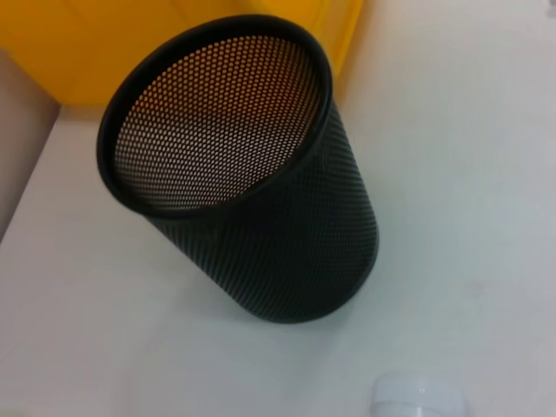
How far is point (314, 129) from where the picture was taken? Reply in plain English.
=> Depth: 15.7 cm.
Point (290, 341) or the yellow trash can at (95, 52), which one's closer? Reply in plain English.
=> Point (290, 341) is closest.
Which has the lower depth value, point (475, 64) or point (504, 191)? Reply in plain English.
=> Point (504, 191) is closer to the camera.
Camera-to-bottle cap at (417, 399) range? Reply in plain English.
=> 20.6 cm or so.
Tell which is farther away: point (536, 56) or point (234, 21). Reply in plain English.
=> It's point (536, 56).
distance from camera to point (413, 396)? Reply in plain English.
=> 20.7 cm from the camera.
